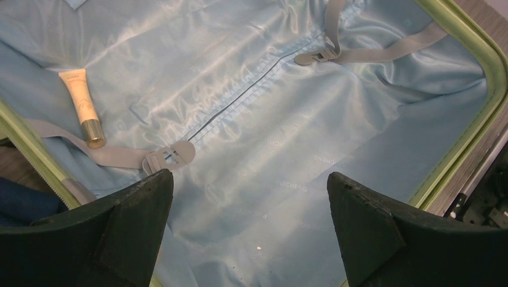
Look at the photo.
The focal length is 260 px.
(1) If someone said the camera shows the tube on the gripper's left, would you agree or disagree?
Solution: Agree
(2) If this photo were mirrored left to right, would the tube end up on the left half?
Solution: No
